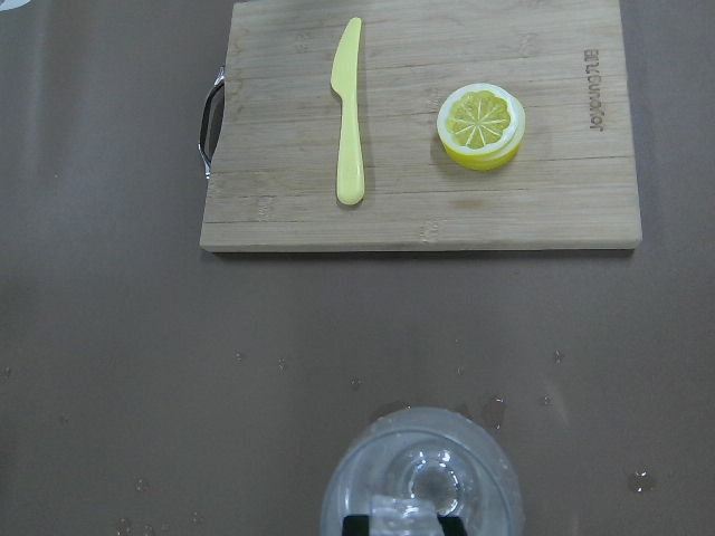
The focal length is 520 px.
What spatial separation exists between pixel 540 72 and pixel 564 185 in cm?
9.7

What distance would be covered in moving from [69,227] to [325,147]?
25.1 cm

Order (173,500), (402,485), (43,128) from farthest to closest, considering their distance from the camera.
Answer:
(43,128) → (173,500) → (402,485)

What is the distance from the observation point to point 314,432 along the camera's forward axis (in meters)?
0.38

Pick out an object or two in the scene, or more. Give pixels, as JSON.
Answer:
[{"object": "ice cube", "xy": [401, 515]}]

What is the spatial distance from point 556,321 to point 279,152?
252 millimetres

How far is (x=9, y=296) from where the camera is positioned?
46.6 centimetres

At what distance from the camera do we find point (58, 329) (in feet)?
1.46

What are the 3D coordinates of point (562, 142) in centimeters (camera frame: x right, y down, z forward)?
(15.0, -9.1, 38.0)

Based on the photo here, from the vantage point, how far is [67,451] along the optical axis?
41.3cm

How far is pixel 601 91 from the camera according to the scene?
0.38 metres

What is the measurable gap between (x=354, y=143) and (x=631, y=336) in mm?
244

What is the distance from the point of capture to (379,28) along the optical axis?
44.1cm

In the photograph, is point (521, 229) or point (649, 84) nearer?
point (521, 229)

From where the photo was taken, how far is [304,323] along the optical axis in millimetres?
401

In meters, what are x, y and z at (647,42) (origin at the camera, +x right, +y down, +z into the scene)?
(0.227, -0.176, 0.404)

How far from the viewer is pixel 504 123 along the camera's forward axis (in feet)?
1.22

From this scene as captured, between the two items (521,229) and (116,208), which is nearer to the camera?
(521,229)
